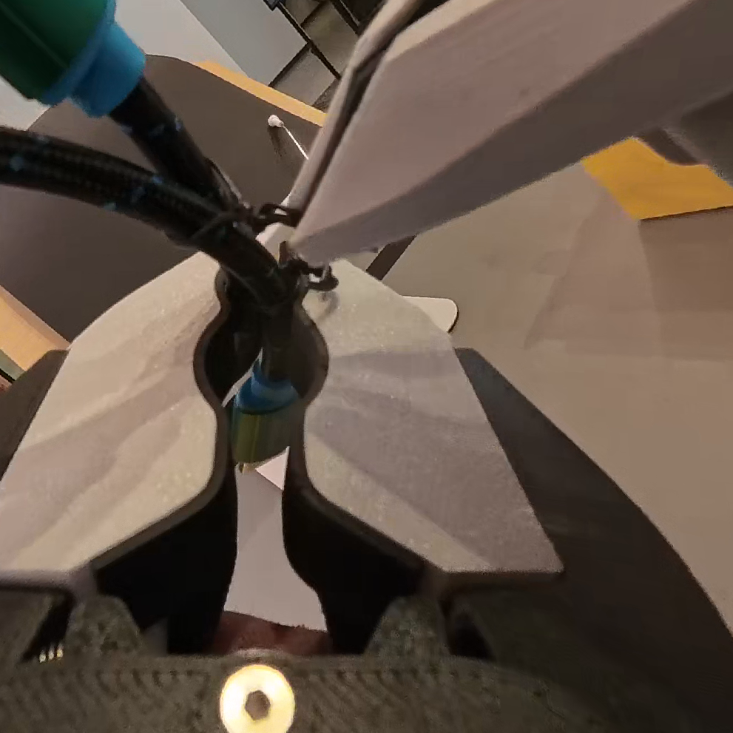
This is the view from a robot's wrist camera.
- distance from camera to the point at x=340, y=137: 7.4 centimeters
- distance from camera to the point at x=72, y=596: 6.0 centimeters
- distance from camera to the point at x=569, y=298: 47.7 centimeters
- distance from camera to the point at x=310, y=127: 51.7 centimeters
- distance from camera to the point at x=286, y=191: 49.0 centimeters
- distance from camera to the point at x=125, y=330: 9.2 centimeters
